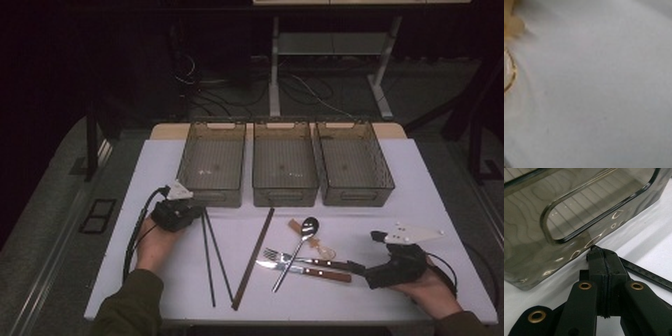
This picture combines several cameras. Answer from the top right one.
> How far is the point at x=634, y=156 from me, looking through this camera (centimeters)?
about 14.0 cm
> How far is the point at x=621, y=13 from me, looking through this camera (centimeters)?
about 18.9 cm
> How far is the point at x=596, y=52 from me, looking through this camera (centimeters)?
about 17.2 cm
